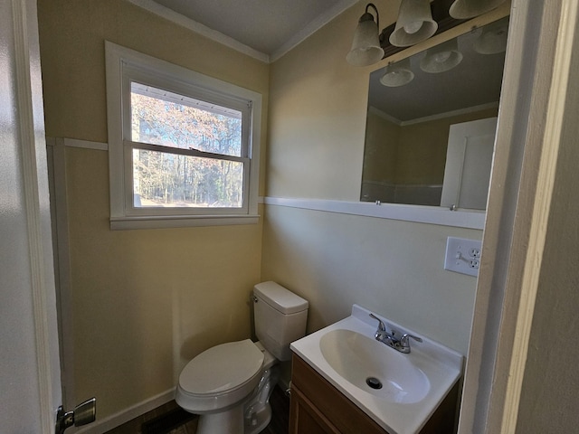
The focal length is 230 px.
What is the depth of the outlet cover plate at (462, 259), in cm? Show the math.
Edge pixels: (464, 238), (460, 273)
Actual span ≈ 12.9 cm
Span in the image = √((464 − 460)² + (273 − 238)²) = 35 px
Depth = focal length × actual span ÷ span in the image = 230 × 12.9 ÷ 35 = 84.8 cm
